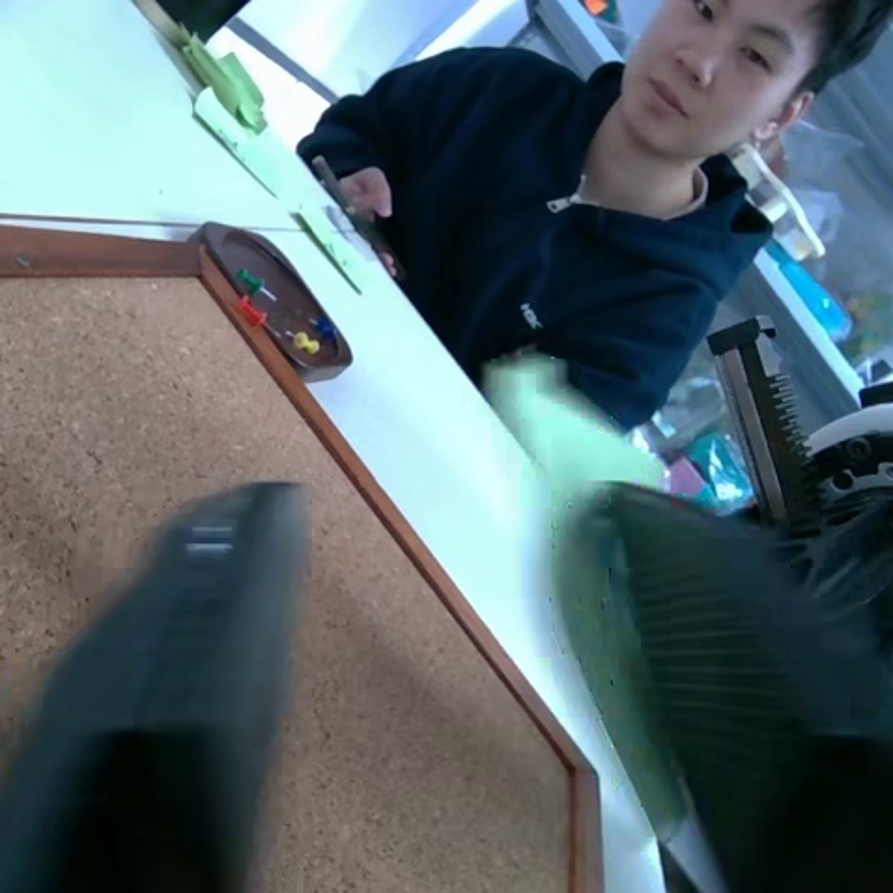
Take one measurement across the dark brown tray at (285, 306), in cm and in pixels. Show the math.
Physical size ~ 9.6 cm
Opposite edges: (219, 225), (339, 373)
Size in the image = sqrt((339 - 219)**2 + (373 - 225)**2) = 191 px
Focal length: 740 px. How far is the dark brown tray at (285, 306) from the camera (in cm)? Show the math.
Depth = focal length * physical size / size in the image = 740 * 9.6 / 191 = 37.2 cm
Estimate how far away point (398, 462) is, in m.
0.409
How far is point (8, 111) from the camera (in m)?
0.287
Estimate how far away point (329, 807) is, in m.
0.183
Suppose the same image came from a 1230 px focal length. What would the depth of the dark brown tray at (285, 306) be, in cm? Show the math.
Depth = focal length * physical size / size in the image = 1230 * 9.6 / 191 = 61.8 cm
